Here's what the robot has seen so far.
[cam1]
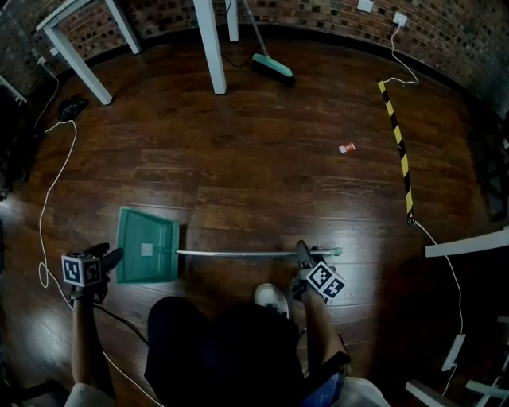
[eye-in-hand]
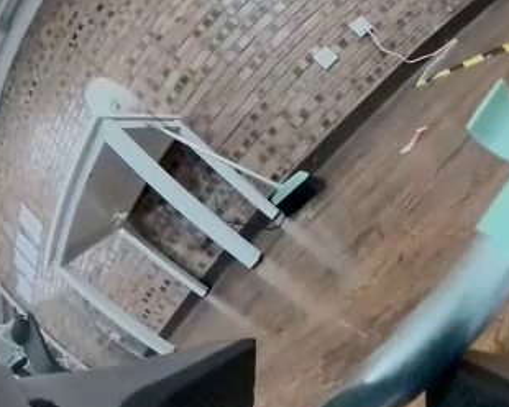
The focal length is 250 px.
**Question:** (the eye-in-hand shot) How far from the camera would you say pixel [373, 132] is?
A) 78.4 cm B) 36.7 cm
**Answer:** A

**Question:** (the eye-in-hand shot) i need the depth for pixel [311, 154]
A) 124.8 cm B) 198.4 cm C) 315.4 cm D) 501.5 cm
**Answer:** A

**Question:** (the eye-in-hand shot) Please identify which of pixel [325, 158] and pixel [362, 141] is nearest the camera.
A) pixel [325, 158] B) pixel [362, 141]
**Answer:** B

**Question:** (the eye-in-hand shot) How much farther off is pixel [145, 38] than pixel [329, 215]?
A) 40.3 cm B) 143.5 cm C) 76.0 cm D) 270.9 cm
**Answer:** C

